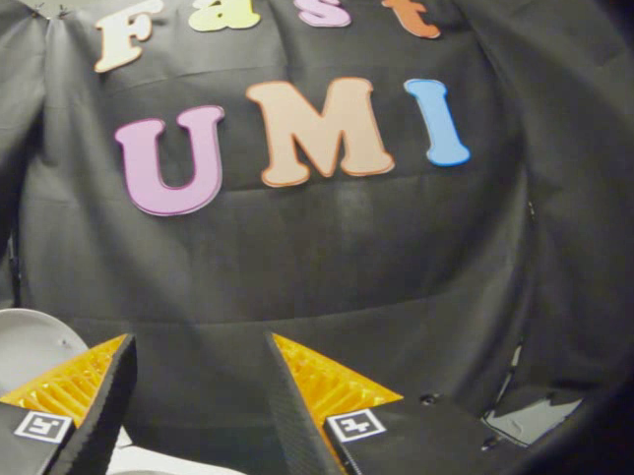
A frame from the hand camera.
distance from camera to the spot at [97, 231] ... 0.681 m
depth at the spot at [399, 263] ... 0.809 m
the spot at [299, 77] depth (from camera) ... 0.762 m
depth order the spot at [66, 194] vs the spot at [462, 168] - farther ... the spot at [462, 168]
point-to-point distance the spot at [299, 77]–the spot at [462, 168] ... 0.534 m
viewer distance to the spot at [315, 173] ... 0.765 m
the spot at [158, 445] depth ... 0.660 m
